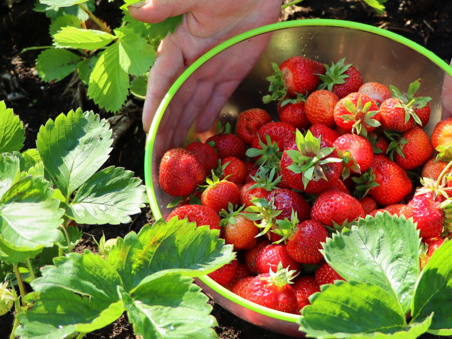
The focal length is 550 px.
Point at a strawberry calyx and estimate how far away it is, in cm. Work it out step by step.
Pixel: (309, 157)
Edges: (299, 130), (317, 180)
Span in the image = sqrt((317 - 299)^2 + (180 - 130)^2) = 53 px
Real span ≈ 3.6 cm
Depth = focal length * real span / span in the image = 550 * 3.6 / 53 = 37.4 cm
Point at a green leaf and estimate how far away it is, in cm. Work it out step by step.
Pixel: (169, 251)
Edges: (108, 259), (231, 245)
Span in the image = sqrt((231 - 108)^2 + (259 - 245)^2) = 124 px
Real span ≈ 7.1 cm
Depth = focal length * real span / span in the image = 550 * 7.1 / 124 = 31.5 cm
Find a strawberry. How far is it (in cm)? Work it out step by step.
Pixel: (310, 164)
Edges: (285, 150), (334, 180)
Span in the image = sqrt((334 - 285)^2 + (180 - 150)^2) = 57 px
Real span ≈ 3.9 cm
Depth = focal length * real span / span in the image = 550 * 3.9 / 57 = 37.6 cm
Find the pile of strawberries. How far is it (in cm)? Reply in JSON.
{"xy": [321, 177], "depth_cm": 37.2}
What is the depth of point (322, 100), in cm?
42.2
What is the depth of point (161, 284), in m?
0.302
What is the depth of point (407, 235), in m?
0.308
